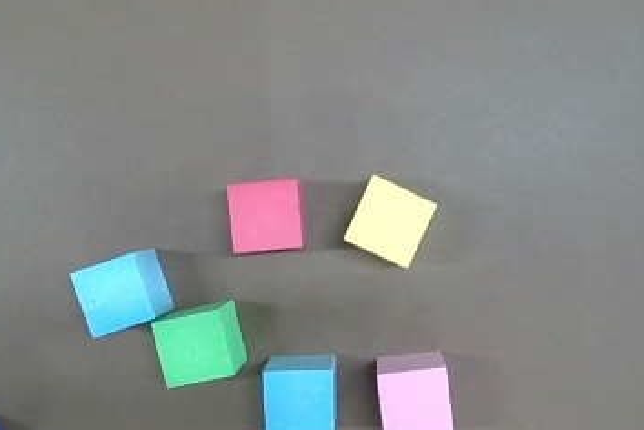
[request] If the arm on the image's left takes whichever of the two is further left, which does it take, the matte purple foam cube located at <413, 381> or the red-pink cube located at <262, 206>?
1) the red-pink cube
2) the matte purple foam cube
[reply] 1
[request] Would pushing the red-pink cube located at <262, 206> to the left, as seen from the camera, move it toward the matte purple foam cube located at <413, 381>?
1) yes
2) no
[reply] 2
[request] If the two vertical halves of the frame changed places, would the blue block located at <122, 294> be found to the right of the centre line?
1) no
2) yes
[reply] 2
